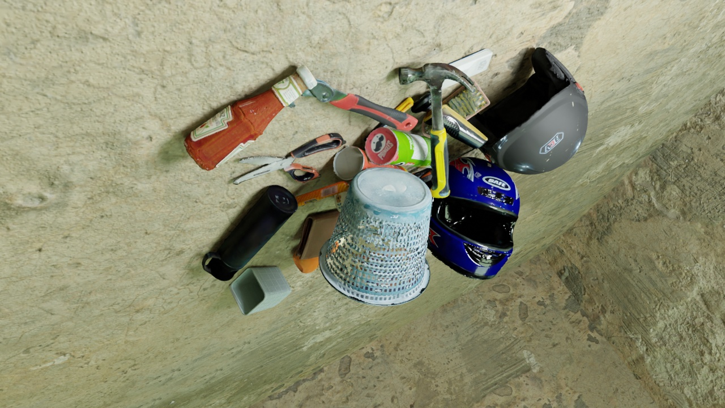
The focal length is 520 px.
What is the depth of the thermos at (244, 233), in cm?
102.6
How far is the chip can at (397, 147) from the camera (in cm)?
107.0
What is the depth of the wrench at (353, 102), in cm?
85.2
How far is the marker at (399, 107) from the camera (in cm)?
100.0
